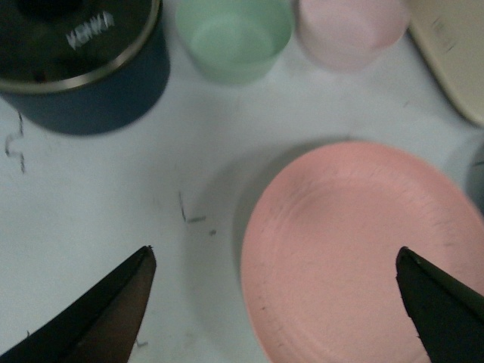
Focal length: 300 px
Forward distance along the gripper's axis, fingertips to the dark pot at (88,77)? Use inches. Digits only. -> 5.8
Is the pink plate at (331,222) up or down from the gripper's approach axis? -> down
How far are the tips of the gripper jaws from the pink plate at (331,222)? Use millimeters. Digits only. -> 189
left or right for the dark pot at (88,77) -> left
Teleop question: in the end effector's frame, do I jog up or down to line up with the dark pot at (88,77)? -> up
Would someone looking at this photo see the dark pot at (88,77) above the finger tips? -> yes
